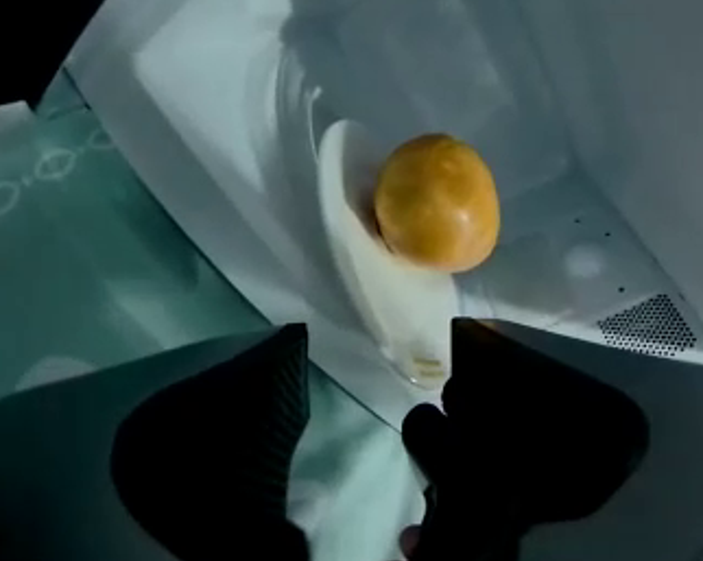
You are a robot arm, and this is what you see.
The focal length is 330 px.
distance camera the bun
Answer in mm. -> 129mm
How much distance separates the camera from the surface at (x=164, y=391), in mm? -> 59mm
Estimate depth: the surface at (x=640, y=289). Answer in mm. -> 207mm
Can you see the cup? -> No
